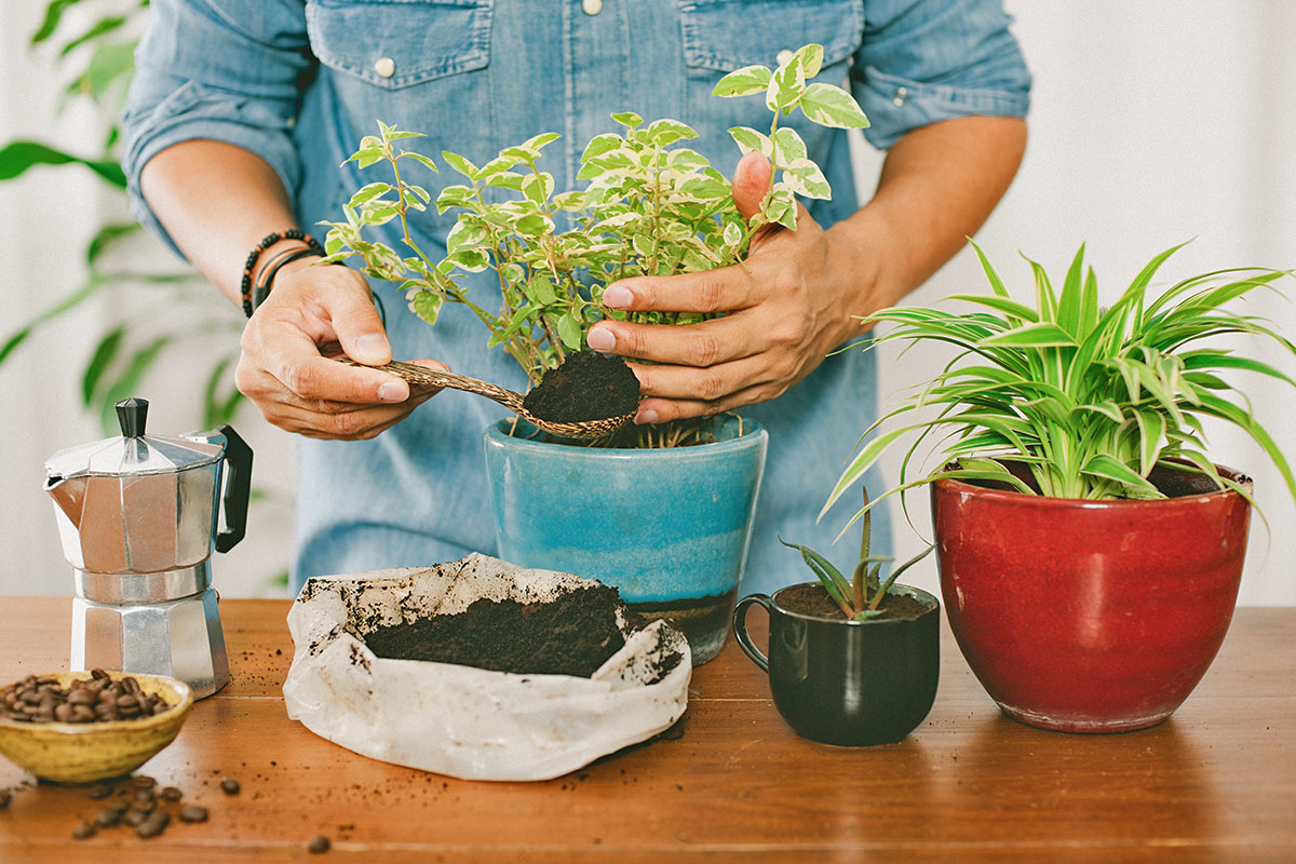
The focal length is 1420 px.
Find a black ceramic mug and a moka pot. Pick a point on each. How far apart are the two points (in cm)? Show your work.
Black ceramic mug: at (848, 669), depth ≈ 76.9 cm
Moka pot: at (150, 547), depth ≈ 84.1 cm
Difference in the image plane ≈ 40.6 cm
Depth difference = 84.1 − 76.9 = 7.2 cm
Distance = √(difference in the image plane² + depth difference²) = √(40.6² + 7.2²) = 41.2 cm
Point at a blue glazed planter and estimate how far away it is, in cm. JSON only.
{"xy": [635, 518], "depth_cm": 85.9}
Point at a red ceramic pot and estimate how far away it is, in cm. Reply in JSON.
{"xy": [1088, 597], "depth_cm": 76.0}
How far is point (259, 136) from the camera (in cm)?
119.2
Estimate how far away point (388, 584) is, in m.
0.877
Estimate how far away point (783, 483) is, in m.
1.173
